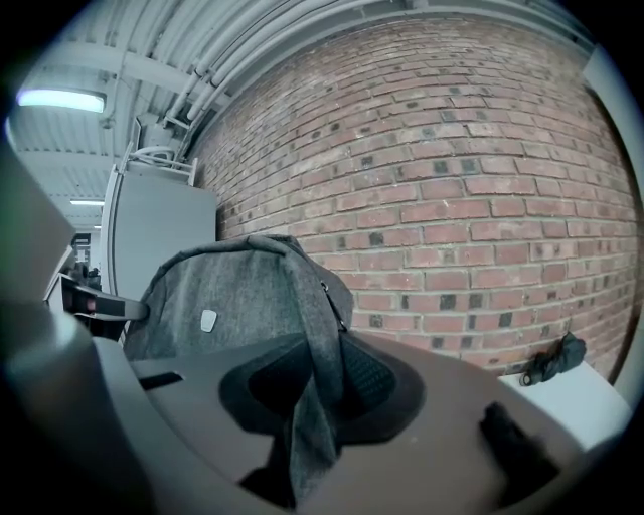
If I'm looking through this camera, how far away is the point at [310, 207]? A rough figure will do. approximately 0.50 m
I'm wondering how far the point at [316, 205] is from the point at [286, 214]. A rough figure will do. approximately 0.14 m
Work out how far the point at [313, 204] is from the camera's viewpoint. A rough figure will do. approximately 0.50 m
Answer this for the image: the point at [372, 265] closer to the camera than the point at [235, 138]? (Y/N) Y
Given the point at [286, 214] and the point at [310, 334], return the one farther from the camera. the point at [286, 214]
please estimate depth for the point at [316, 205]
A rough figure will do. approximately 0.49 m
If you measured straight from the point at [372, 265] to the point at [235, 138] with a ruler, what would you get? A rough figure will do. approximately 1.13 m
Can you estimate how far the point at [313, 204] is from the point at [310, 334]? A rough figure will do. approximately 0.46 m
